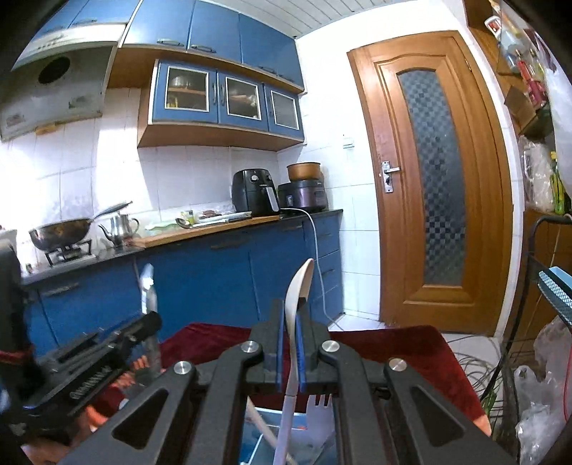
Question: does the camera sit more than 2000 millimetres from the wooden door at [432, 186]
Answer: no

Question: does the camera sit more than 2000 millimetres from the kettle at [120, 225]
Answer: no

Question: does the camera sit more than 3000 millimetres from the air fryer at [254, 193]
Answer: no

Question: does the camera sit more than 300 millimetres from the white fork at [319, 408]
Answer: no

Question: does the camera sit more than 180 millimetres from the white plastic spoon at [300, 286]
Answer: no

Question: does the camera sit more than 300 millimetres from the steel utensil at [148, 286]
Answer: no

